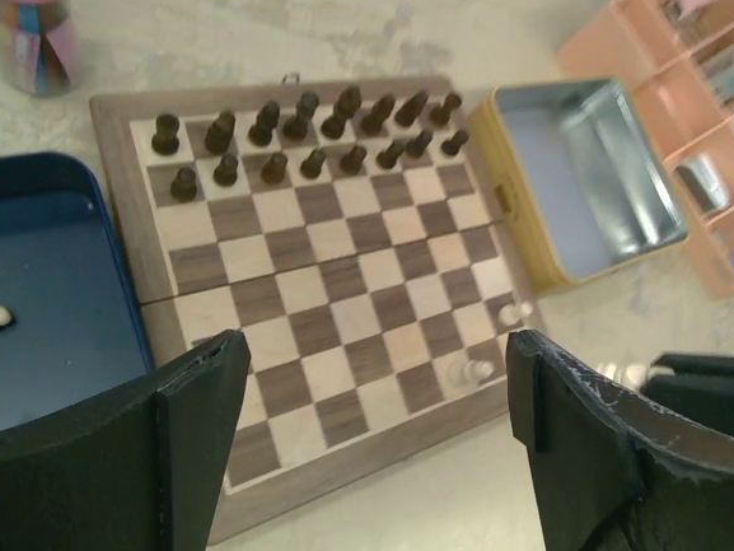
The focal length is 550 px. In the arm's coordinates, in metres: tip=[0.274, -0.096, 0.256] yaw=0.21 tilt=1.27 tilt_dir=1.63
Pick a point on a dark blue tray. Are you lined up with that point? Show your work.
Dark blue tray: pixel (18, 258)
Going straight down, the gripper lands at: (242, 423)
Error right in the image ≈ -0.142 m
Error up in the image ≈ 0.087 m
Image right, in the arm's axes = (cos(yaw), sin(yaw)) = (cos(0.21), sin(0.21)) = (0.978, 0.208)
Image up, in the arm's axes = (-sin(yaw), cos(yaw)) = (-0.208, 0.978)
Move = error right × image right + error up × image up = -0.142 × (0.978, 0.208) + 0.087 × (-0.208, 0.978) = (-0.157, 0.056) m
Target = tip + move = (0.274, -0.096) + (-0.157, 0.056) = (0.117, -0.040) m
Distance to move = √((-0.157)² + 0.056²) = 0.167 m
Lined up (within 0.02 m)? 0.167 ≥ 0.02, so no
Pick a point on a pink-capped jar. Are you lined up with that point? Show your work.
Pink-capped jar: pixel (20, 17)
Going straight down, the gripper lands at: (242, 423)
Error right in the image ≈ -0.155 m
Error up in the image ≈ 0.198 m
Image right, in the arm's axes = (cos(yaw), sin(yaw)) = (cos(0.21), sin(0.21)) = (0.978, 0.208)
Image up, in the arm's axes = (-sin(yaw), cos(yaw)) = (-0.208, 0.978)
Move = error right × image right + error up × image up = -0.155 × (0.978, 0.208) + 0.198 × (-0.208, 0.978) = (-0.193, 0.161) m
Target = tip + move = (0.274, -0.096) + (-0.193, 0.161) = (0.081, 0.065) m
Distance to move = √((-0.193)² + 0.161²) = 0.251 m
Lined up (within 0.02 m)? 0.251 ≥ 0.02, so no
